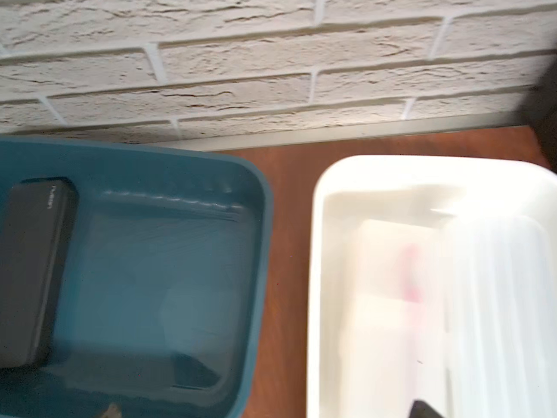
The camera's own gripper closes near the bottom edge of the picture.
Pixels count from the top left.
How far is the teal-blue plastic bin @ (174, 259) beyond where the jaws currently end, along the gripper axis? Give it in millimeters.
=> 233 mm
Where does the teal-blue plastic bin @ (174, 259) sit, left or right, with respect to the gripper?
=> left
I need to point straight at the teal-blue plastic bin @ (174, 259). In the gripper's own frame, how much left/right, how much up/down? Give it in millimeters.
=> left by 108 mm and down by 76 mm
